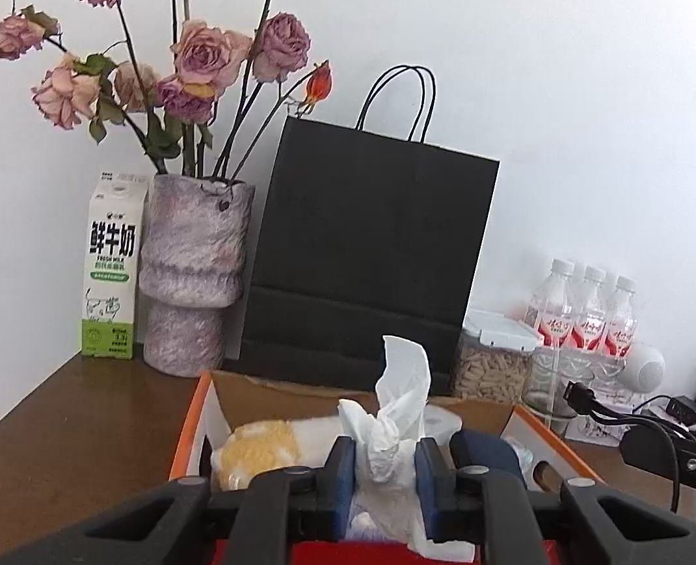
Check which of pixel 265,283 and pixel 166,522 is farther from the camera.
Pixel 265,283
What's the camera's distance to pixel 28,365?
67.6 centimetres
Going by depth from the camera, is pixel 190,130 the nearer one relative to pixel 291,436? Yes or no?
No
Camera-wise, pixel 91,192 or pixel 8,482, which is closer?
Pixel 8,482
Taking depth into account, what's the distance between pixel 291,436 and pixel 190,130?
34.5 centimetres
